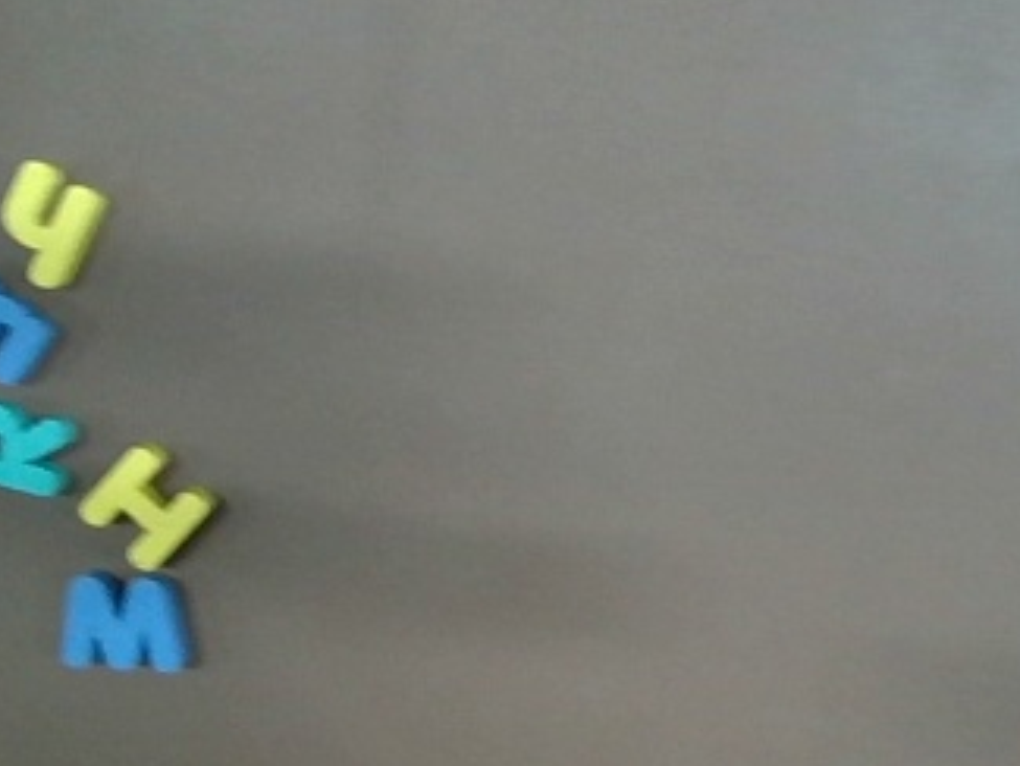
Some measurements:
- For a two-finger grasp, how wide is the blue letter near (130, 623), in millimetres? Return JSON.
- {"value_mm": 38}
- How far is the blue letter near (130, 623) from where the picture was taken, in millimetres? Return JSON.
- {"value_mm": 382}
